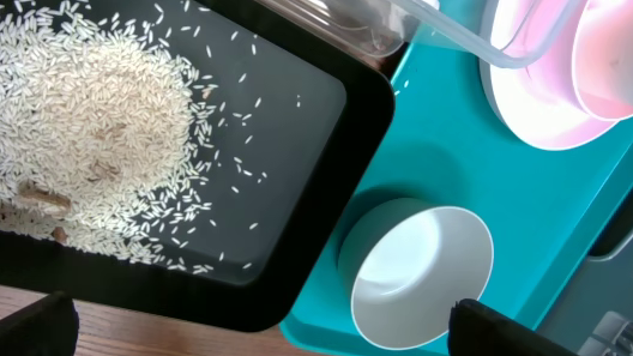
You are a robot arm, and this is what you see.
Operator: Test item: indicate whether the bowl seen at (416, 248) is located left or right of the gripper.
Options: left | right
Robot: right
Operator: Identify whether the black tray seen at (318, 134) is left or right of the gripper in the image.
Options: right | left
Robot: right
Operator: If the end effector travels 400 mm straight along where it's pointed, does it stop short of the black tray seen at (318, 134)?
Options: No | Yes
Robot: No
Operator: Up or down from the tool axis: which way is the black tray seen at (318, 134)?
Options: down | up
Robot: down
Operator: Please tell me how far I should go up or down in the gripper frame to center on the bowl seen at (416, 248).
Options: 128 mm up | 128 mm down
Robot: 128 mm down
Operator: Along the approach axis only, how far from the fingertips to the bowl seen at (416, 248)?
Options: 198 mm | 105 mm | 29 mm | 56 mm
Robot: 198 mm
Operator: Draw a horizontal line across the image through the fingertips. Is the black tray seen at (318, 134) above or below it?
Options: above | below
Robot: above
